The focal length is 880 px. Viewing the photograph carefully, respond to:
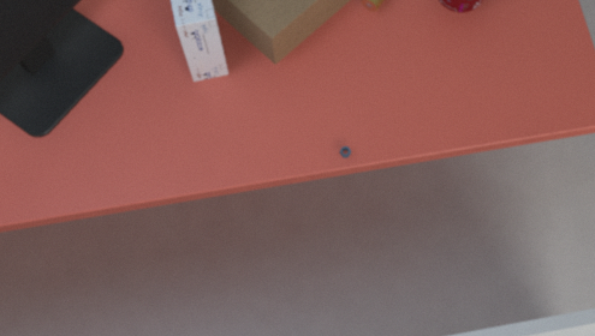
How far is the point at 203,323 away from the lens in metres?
2.051

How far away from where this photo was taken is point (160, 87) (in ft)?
4.938

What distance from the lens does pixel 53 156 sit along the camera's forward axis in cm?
146.6

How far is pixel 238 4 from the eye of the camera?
145.5 centimetres

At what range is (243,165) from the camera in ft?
4.745

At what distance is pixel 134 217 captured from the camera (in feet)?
7.062

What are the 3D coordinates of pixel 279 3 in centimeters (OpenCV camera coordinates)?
(-3.0, -27.2, 145.3)

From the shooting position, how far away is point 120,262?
2113 mm

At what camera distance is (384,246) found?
209.9 centimetres

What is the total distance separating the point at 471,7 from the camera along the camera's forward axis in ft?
4.988

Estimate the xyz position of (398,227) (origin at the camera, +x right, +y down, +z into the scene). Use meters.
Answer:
(0.242, 0.143, 2.115)
